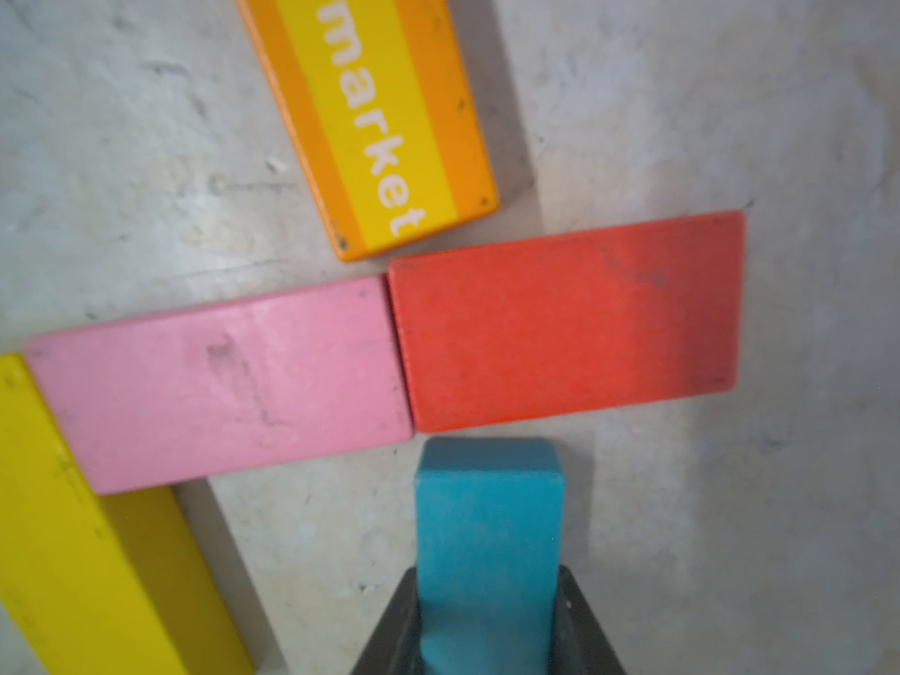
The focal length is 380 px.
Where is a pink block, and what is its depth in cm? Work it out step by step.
Pixel: (262, 381)
Endpoints: (55, 418), (398, 356)
Apparent span = sqrt((398 - 55)**2 + (418 - 356)**2) = 349 px
Physical span ~ 6.2 cm
Distance from the camera = focal length * physical span / apparent span = 380 * 6.2 / 349 = 6.8 cm
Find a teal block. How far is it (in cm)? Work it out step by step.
Pixel: (487, 484)
Endpoints: (418, 556), (559, 556)
Apparent span = 559 - 418 = 141 px
Physical span ~ 2.9 cm
Distance from the camera = focal length * physical span / apparent span = 380 * 2.9 / 141 = 7.8 cm
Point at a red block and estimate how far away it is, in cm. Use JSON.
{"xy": [592, 319], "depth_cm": 6.5}
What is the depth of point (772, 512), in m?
0.093
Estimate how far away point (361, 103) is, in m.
0.057
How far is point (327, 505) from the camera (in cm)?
8.8
